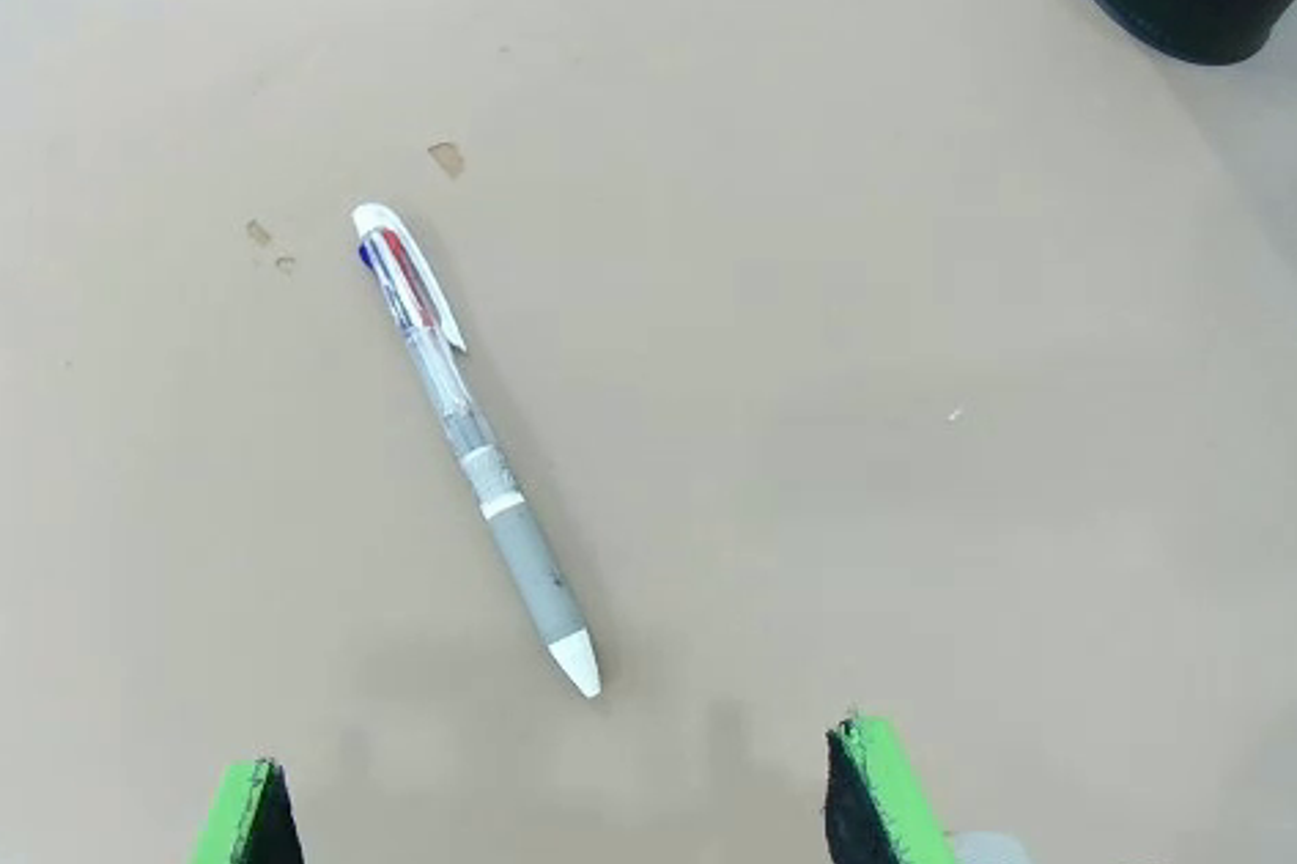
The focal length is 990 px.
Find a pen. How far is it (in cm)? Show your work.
Location: (475, 448)
Opposite edges: (369, 203), (598, 695)
Span in the image = sqrt((598 - 369)^2 + (695 - 203)^2) = 543 px
Physical span ≈ 14.3 cm
Distance = focal length * physical span / span in the image = 990 * 14.3 / 543 = 26.1 cm
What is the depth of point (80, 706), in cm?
26.8
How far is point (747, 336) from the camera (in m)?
0.247
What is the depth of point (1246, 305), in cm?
22.3
